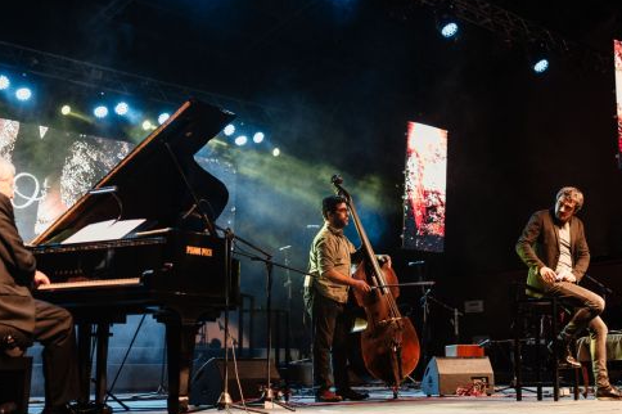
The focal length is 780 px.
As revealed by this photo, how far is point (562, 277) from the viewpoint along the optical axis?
6333 millimetres

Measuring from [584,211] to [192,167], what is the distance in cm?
913

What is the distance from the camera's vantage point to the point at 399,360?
6.96 m

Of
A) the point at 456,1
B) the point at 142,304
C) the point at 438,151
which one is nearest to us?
the point at 142,304

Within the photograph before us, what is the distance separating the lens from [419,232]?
1250 cm

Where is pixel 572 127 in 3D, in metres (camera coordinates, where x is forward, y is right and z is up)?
(12.67, 4.34, 1.31)

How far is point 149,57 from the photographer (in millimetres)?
12152

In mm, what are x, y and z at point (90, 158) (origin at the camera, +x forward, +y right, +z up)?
(11999, -3288, 729)

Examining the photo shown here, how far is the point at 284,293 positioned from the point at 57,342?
338 inches

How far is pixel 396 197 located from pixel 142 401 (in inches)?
279

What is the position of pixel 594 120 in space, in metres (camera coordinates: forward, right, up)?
(12.40, 4.61, 1.41)

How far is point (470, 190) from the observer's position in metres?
13.6

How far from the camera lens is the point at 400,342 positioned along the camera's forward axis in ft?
22.9

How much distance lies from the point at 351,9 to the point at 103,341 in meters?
8.02

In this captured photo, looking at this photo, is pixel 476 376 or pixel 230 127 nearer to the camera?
pixel 476 376

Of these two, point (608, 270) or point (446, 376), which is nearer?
point (446, 376)

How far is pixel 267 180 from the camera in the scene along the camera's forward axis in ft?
45.7

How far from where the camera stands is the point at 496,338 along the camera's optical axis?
12.1 m

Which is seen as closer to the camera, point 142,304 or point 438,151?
point 142,304

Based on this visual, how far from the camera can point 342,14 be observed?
12.0 m

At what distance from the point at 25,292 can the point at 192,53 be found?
28.9 ft

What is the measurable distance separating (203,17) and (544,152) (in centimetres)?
597

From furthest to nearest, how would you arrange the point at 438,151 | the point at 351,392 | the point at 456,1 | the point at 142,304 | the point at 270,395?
the point at 438,151
the point at 456,1
the point at 351,392
the point at 270,395
the point at 142,304
